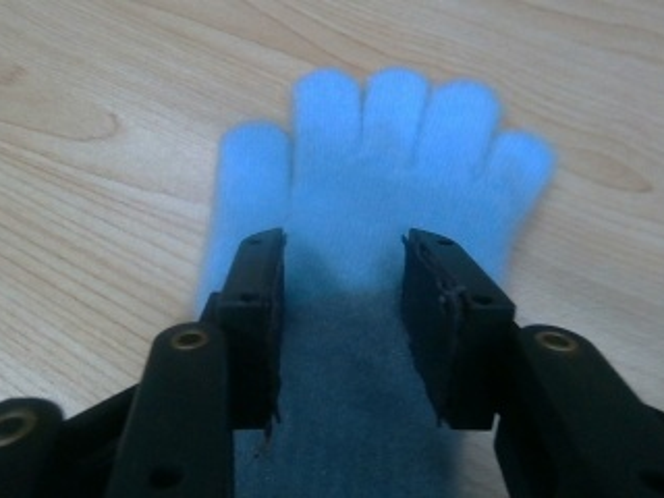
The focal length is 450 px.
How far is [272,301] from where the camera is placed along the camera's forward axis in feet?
0.241

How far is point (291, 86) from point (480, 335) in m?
0.104

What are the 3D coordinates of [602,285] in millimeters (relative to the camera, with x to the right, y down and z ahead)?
(71, 10, 124)

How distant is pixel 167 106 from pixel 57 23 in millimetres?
57

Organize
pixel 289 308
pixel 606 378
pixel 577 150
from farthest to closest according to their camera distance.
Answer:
pixel 577 150 > pixel 289 308 > pixel 606 378

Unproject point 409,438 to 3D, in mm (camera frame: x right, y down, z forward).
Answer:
(15, 36, 86)

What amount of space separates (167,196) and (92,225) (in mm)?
22

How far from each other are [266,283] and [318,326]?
0.070 feet

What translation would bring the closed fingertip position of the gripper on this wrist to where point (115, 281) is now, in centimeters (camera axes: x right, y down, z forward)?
(-5.8, 0.2, 0.2)

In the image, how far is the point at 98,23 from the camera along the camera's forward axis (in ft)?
0.494

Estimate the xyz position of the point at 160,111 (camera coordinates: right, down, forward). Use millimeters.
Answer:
(-54, -43, 137)

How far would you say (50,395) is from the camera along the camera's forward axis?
0.102m

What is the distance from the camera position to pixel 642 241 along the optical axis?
13.0 cm

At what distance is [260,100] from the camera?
5.56 inches

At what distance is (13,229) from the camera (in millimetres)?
118

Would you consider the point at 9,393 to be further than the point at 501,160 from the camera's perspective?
No

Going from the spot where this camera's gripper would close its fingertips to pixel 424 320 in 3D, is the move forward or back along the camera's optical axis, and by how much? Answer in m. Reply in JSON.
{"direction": "back", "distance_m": 0.028}

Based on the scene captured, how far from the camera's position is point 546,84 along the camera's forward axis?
0.495ft

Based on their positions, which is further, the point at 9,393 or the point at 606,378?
the point at 9,393

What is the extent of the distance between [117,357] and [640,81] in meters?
0.180

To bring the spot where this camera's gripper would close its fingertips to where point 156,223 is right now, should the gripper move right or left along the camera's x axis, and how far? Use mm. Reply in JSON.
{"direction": "left", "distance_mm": 49}

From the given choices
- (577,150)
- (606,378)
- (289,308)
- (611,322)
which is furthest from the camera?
(577,150)

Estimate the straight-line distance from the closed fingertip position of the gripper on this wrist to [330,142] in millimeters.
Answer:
39

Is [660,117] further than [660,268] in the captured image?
Yes

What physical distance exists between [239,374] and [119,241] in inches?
2.65

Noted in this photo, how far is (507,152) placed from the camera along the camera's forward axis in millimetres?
130

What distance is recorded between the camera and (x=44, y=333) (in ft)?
0.355
